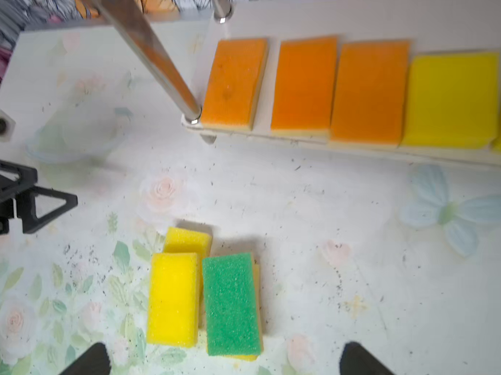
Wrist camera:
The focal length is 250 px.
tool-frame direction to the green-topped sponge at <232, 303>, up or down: down
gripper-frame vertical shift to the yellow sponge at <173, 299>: down: 16.0 cm
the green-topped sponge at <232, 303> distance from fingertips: 22.7 cm
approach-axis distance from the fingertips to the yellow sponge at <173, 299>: 18.7 cm
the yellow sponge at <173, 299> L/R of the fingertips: left
